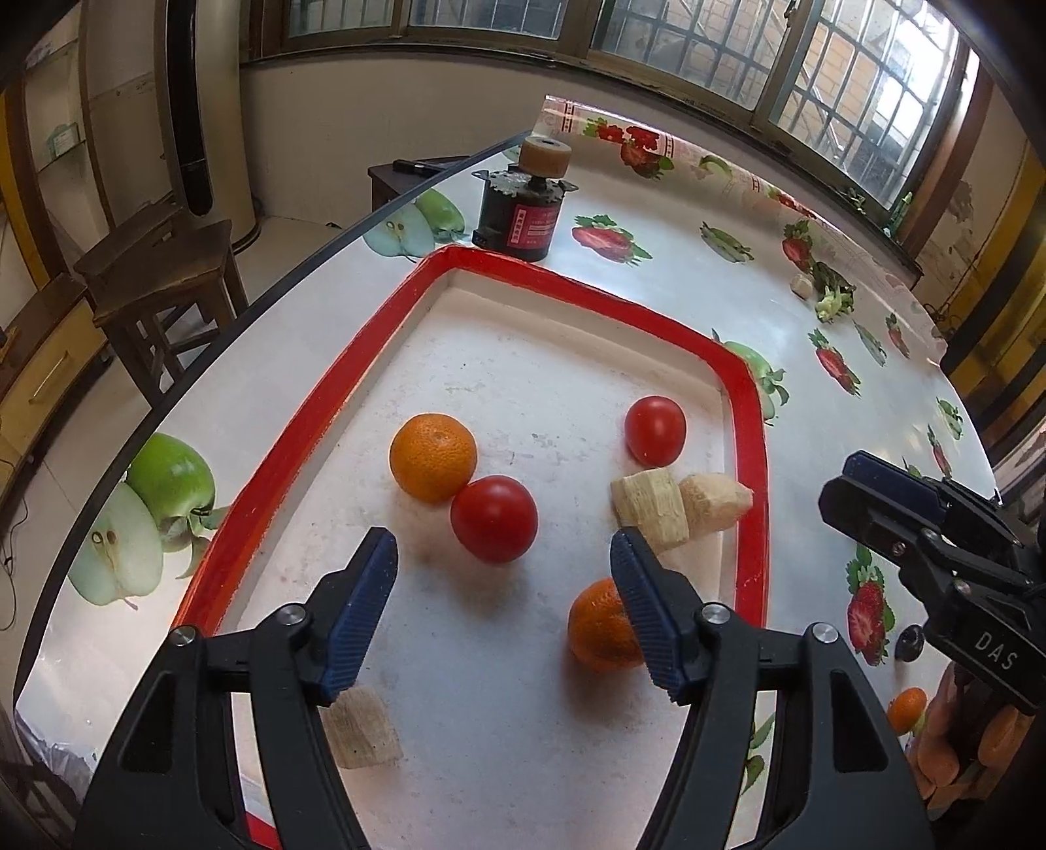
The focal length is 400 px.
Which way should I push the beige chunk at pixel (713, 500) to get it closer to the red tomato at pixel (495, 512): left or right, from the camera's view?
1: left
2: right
1
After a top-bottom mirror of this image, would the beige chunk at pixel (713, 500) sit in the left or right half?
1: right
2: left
1
